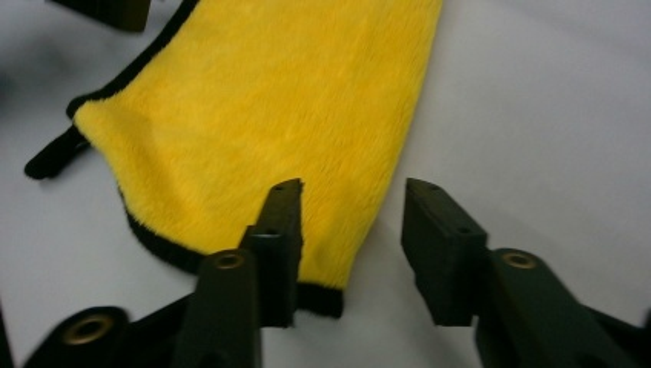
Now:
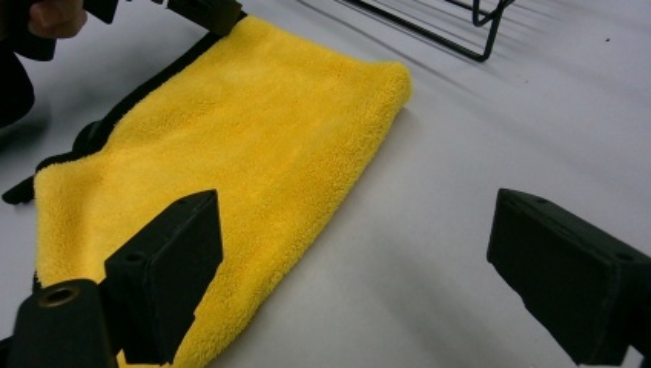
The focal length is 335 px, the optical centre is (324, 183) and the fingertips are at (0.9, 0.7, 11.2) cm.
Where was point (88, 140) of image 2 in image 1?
[119, 74]
